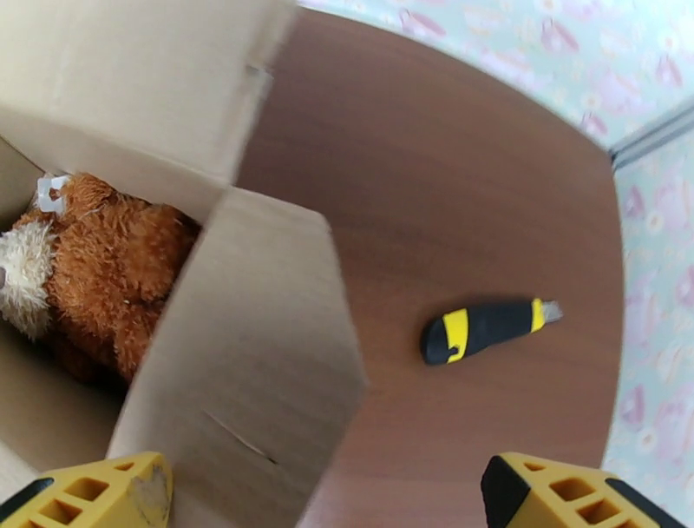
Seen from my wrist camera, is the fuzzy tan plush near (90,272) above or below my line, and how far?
1.7 cm up
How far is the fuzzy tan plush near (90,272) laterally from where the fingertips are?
13.7 cm left
